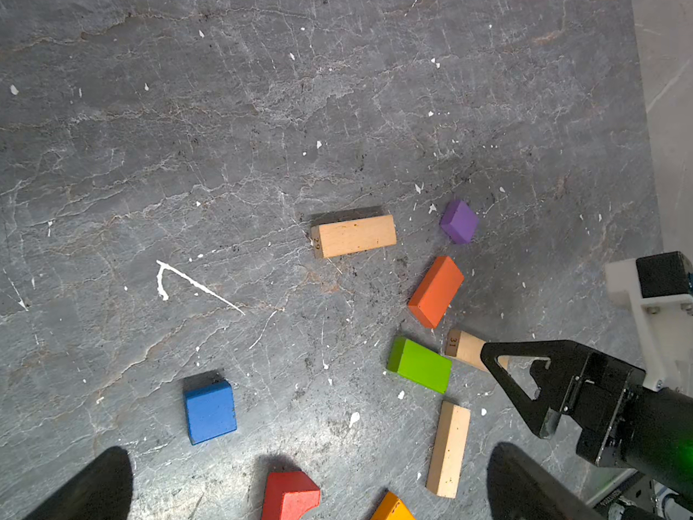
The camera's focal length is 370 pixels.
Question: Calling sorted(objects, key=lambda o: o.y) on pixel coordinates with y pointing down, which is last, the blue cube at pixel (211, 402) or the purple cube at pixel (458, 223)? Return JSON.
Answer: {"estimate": "the blue cube"}

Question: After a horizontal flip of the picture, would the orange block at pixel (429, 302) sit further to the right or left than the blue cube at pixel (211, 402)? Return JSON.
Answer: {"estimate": "left"}

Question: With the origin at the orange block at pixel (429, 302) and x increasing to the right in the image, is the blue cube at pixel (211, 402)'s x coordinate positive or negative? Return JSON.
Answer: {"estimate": "negative"}

